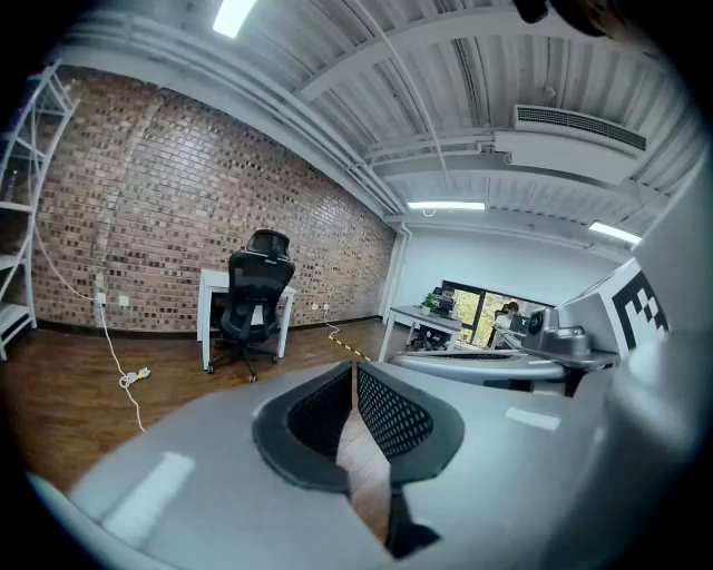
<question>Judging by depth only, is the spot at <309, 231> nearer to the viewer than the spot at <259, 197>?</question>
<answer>no</answer>
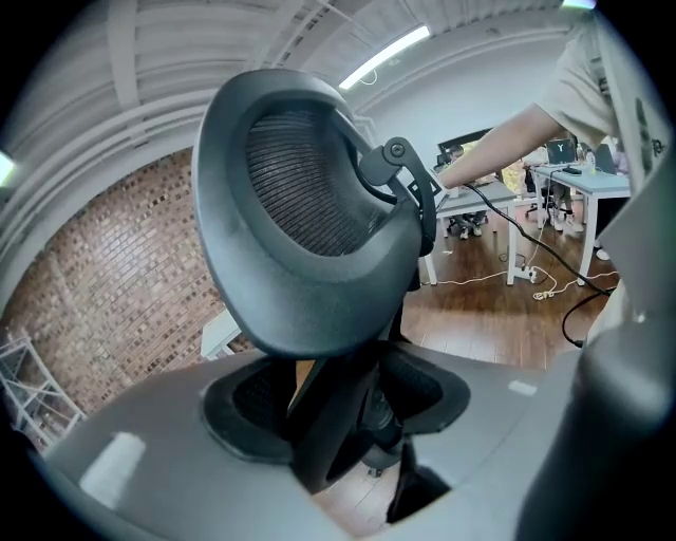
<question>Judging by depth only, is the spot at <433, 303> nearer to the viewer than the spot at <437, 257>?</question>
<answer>yes</answer>
